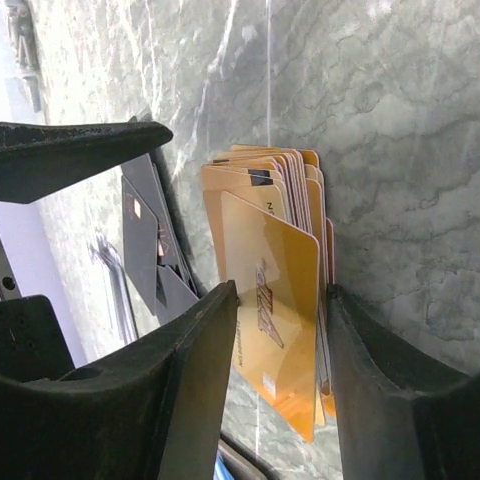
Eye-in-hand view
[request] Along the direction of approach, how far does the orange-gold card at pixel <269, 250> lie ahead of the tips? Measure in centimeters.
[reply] 0.9 centimeters.
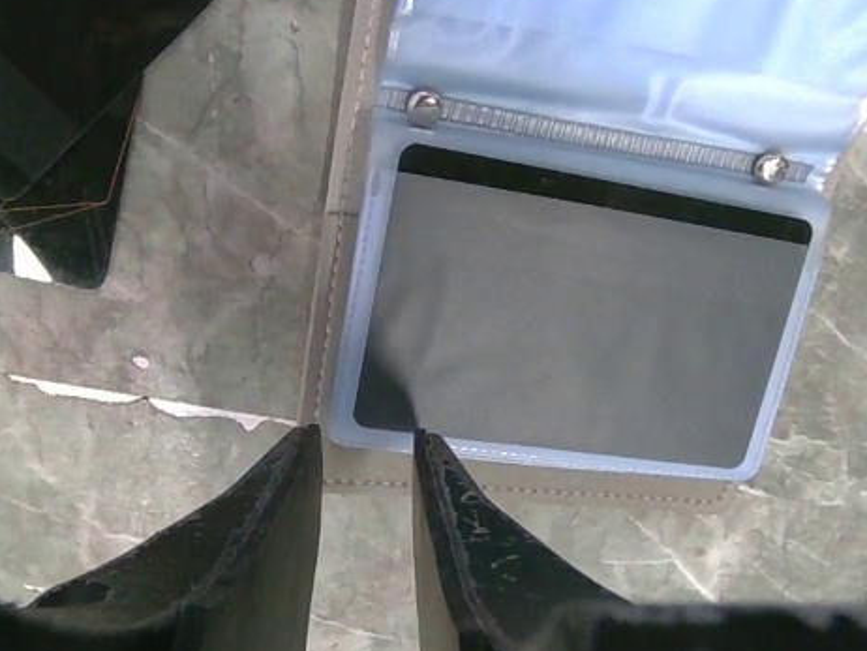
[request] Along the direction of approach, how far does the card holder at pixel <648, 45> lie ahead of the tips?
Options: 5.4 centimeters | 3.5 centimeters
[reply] 5.4 centimeters
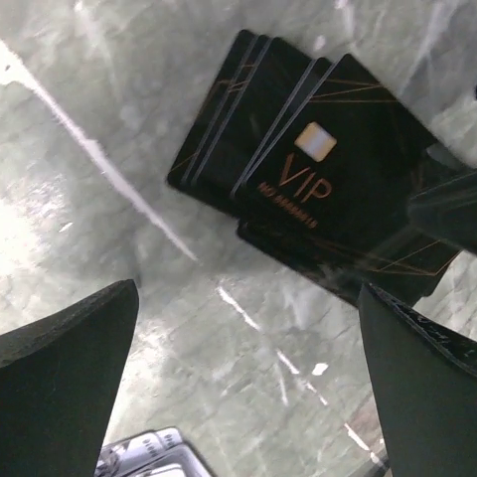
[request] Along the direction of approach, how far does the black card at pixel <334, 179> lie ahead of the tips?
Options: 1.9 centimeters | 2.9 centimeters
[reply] 2.9 centimeters
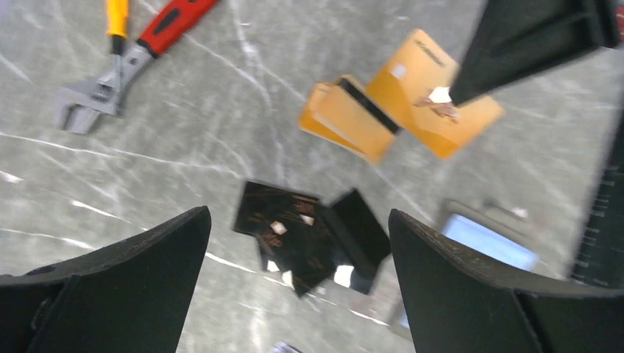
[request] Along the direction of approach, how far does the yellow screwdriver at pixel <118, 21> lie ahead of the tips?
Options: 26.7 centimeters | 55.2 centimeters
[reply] 26.7 centimeters
